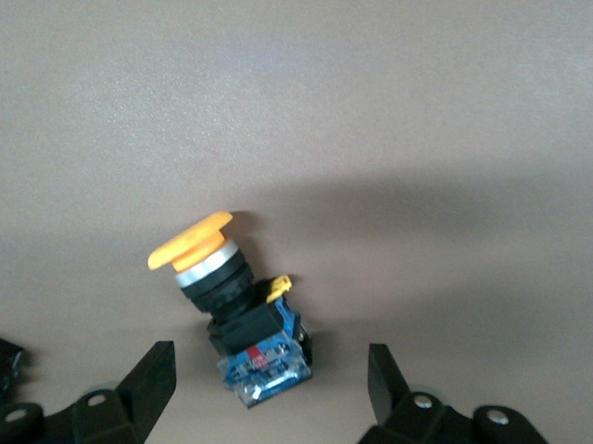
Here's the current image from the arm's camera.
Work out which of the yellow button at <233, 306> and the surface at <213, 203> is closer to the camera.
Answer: Looks like the yellow button at <233, 306>.
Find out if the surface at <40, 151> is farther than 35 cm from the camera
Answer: No.
